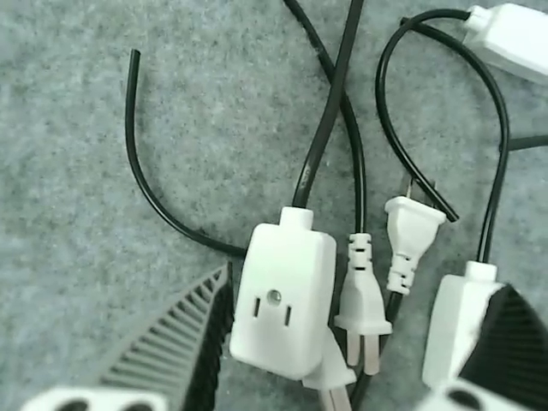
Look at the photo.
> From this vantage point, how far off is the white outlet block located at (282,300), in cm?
12.0 cm
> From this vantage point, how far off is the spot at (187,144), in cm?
14.8 cm
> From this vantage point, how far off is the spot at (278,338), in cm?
12.0 cm
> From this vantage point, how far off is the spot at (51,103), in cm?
14.0 cm
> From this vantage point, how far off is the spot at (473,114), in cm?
17.3 cm
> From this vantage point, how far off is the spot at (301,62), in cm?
15.9 cm
